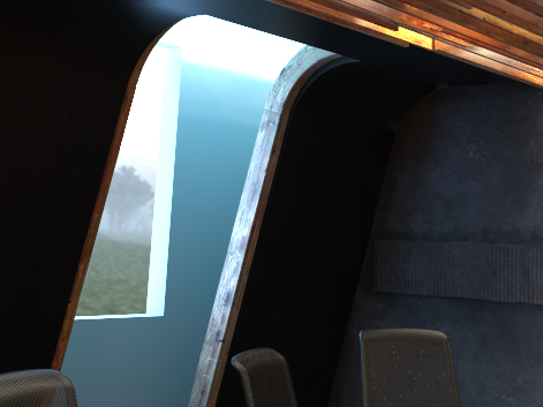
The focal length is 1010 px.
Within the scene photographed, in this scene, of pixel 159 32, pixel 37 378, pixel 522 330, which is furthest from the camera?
pixel 522 330

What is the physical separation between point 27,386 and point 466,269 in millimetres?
5632

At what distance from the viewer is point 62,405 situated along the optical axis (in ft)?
12.3

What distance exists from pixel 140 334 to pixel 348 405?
207 centimetres

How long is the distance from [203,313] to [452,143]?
2.58 m

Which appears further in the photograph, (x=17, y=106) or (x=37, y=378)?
(x=17, y=106)

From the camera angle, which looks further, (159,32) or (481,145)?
(481,145)

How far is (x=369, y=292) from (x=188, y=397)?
5.85ft

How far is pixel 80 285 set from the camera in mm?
6823

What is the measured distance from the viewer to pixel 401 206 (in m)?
9.09

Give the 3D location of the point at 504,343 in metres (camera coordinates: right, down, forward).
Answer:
(1.86, 1.09, 8.45)

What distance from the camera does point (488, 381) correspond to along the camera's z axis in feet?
28.0

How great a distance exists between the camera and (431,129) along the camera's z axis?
8.93 m

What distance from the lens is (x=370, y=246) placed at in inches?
365

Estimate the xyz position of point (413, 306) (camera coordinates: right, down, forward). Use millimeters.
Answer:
(1213, 851, 8981)

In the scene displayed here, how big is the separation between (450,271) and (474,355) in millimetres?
682

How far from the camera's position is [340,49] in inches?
280

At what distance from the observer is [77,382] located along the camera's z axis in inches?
313

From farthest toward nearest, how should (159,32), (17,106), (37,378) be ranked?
(159,32) → (17,106) → (37,378)

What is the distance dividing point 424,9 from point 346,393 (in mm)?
4896

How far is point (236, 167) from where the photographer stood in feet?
30.5

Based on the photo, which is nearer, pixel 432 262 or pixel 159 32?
pixel 159 32

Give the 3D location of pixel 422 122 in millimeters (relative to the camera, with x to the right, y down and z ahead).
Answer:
(1338, -706, 8991)
